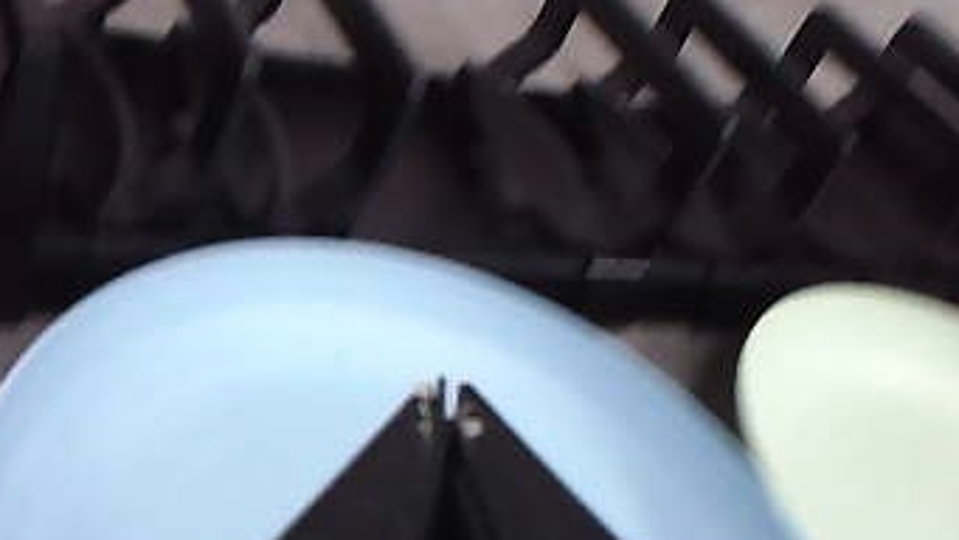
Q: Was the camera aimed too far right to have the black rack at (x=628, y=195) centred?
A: no
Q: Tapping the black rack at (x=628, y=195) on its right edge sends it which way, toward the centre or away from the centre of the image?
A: toward the centre
